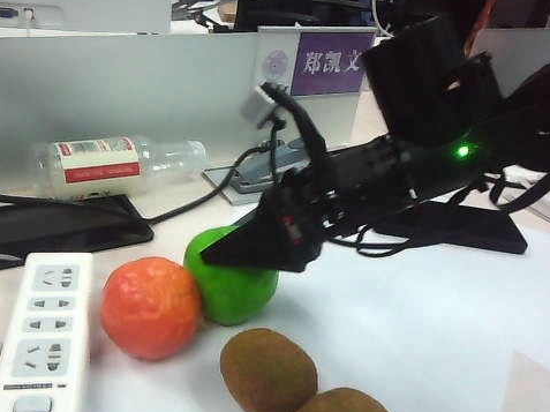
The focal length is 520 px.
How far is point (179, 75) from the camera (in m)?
0.609
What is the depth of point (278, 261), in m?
0.363
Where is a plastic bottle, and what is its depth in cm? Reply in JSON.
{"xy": [77, 170], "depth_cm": 54.1}
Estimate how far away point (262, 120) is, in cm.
37.8
